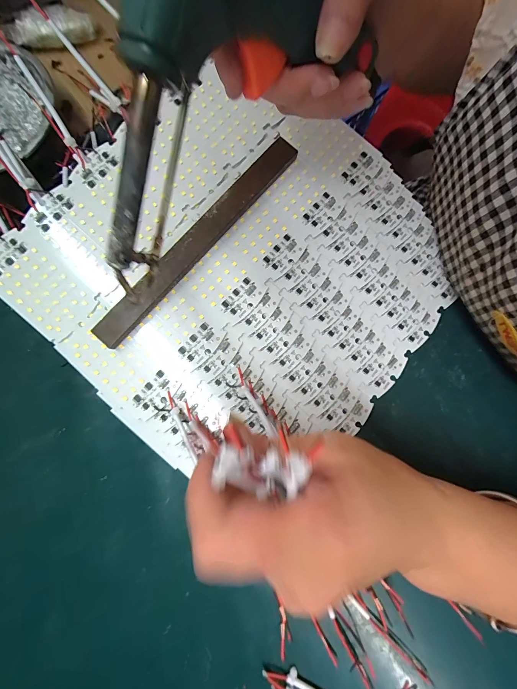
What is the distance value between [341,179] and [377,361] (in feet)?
0.520

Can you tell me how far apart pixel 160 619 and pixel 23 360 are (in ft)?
0.800

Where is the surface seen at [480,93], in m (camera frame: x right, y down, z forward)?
(0.148, -0.168, 0.200)

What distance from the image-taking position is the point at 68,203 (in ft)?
0.775

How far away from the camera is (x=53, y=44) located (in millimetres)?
293

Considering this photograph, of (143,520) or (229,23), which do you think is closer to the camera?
(229,23)

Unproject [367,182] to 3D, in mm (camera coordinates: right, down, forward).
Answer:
(94, -139, 256)

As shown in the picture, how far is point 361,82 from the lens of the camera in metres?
0.172

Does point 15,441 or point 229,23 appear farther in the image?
point 15,441

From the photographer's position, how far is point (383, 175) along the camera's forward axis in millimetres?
260

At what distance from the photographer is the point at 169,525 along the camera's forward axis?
0.242 m

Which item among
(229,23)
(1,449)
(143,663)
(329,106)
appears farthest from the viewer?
(1,449)

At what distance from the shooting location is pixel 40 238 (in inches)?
9.18

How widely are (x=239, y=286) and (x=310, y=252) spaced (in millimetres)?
67

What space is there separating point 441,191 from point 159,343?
10.39 inches

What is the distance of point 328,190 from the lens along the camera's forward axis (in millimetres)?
252

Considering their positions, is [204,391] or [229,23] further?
[204,391]

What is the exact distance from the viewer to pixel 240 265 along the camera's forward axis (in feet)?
0.799

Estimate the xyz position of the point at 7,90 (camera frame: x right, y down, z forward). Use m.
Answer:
(-0.234, -0.236, 0.277)

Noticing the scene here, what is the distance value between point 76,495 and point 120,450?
0.050m

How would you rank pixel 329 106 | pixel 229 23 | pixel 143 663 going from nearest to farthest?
1. pixel 229 23
2. pixel 329 106
3. pixel 143 663

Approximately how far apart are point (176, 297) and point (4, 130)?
25.0cm

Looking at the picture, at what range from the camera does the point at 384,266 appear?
0.259 metres
